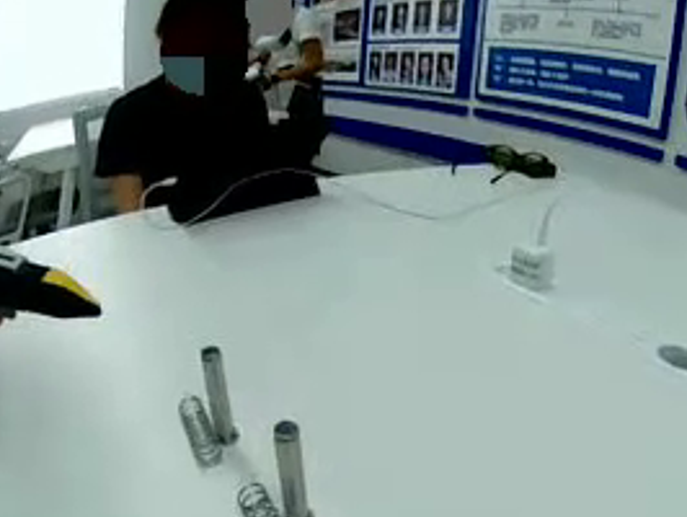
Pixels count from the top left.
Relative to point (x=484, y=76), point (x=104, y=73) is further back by 1.207 meters.
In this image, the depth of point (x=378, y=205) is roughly 0.782 meters.
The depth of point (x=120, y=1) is 3.821 meters.
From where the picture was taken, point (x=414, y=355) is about 0.383 meters away.
